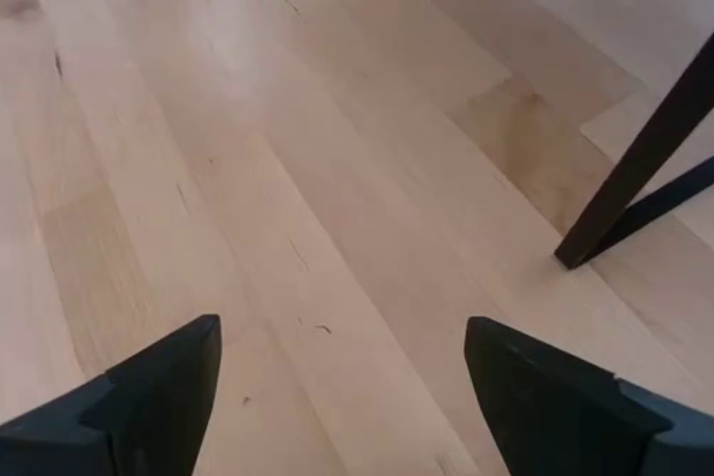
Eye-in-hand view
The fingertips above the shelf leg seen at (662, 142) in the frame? no
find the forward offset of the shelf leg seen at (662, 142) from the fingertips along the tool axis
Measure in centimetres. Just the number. 3.7
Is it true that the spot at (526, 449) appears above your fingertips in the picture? no
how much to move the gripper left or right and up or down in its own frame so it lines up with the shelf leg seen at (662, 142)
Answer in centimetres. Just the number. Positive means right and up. 9.0, 4.0
